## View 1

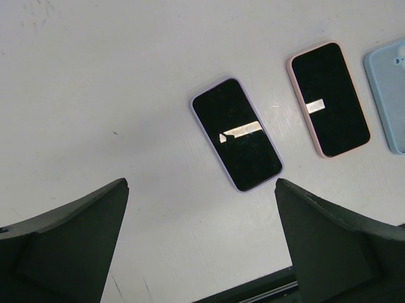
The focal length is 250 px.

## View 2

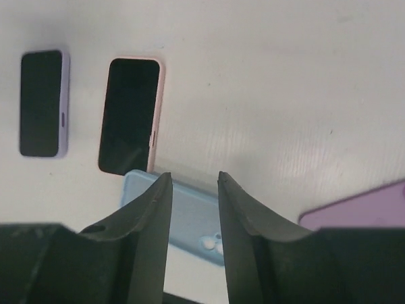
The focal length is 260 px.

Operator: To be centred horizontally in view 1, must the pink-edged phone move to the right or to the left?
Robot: Left.
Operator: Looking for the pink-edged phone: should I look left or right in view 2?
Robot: Left.
